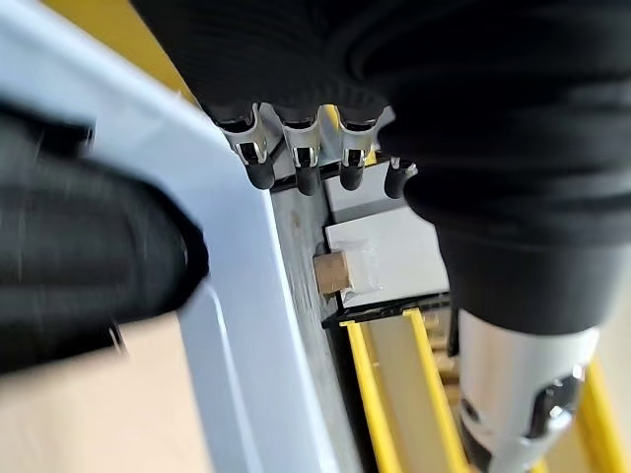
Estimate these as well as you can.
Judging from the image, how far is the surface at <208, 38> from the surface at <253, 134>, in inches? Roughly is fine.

3 inches

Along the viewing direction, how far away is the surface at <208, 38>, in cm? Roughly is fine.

7 centimeters

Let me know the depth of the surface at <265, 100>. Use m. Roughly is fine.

0.09 meters

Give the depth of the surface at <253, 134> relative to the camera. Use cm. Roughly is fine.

14 centimeters

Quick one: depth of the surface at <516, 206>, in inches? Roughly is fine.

2 inches

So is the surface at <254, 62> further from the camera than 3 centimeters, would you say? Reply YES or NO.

YES

